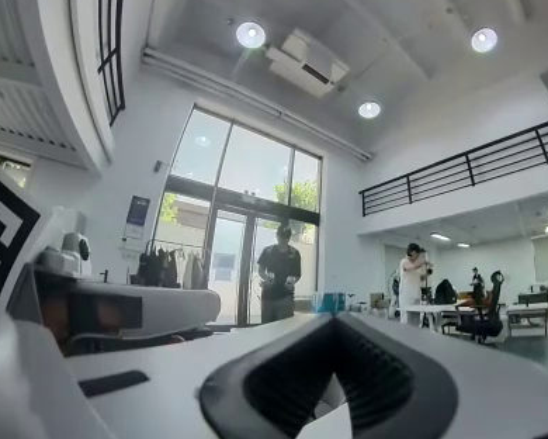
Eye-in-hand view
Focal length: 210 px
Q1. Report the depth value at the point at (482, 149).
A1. 102.2 in

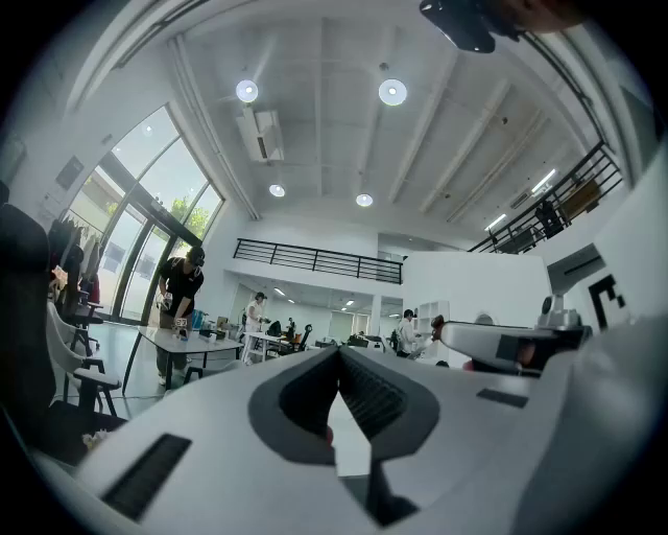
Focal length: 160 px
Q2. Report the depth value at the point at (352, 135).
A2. 143.6 in

